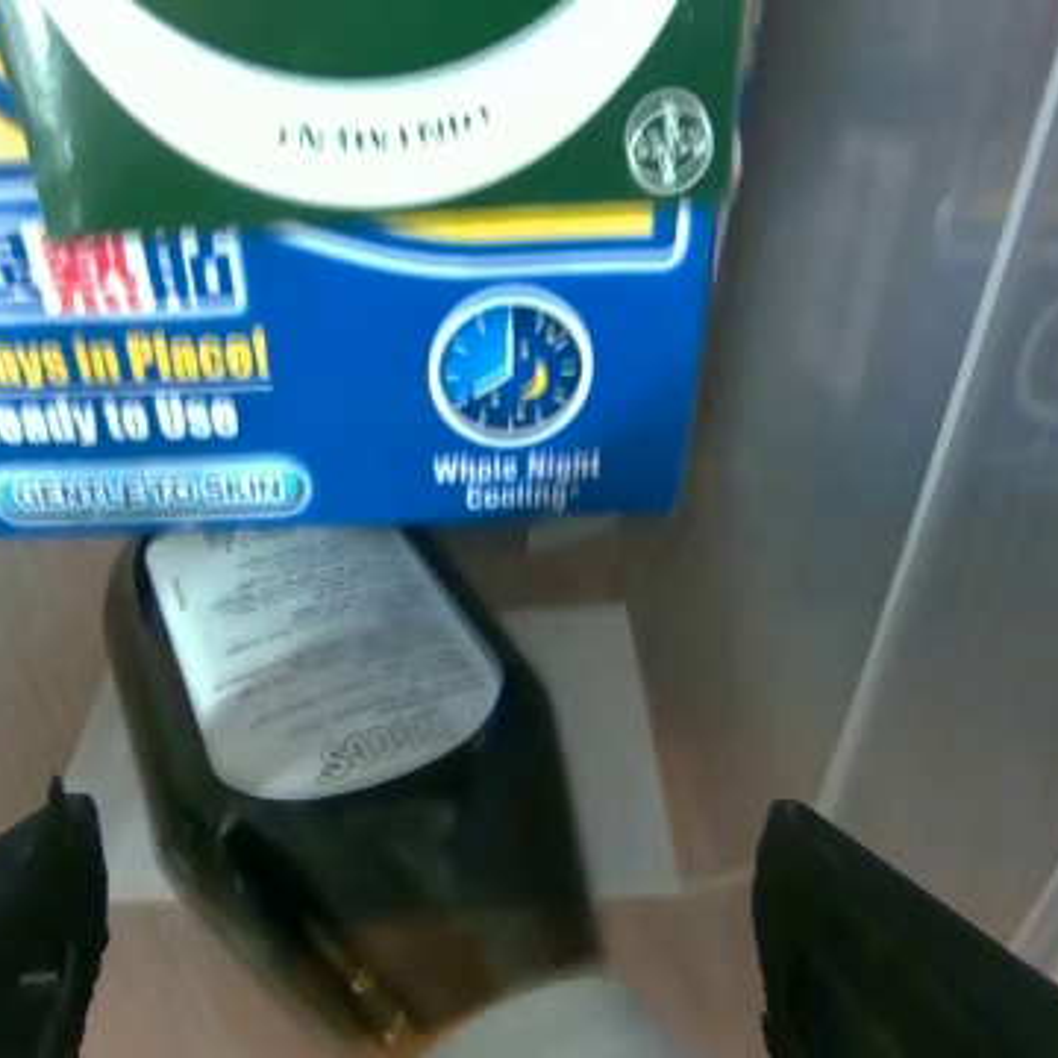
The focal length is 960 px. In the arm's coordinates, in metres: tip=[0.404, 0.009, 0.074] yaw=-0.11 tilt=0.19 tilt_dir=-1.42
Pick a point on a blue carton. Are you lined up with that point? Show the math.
Blue carton: pixel (421, 365)
Where the gripper would land: (412, 537)
Error right in the image ≈ 0.002 m
Error up in the image ≈ 0.029 m
Image right, in the arm's axes = (cos(yaw), sin(yaw)) = (cos(-0.11), sin(-0.11)) = (0.994, -0.110)
Image up, in the arm's axes = (-sin(yaw), cos(yaw)) = (0.110, 0.994)
Move = error right × image right + error up × image up = 0.002 × (0.994, -0.110) + 0.029 × (0.110, 0.994) = (0.005, 0.029) m
Target = tip + move = (0.404, 0.009) + (0.005, 0.029) = (0.409, 0.038) m
Distance to move = √(0.005² + 0.029²) = 0.029 m
Lined up (within 0.02 m)? 0.029 ≥ 0.02, so no
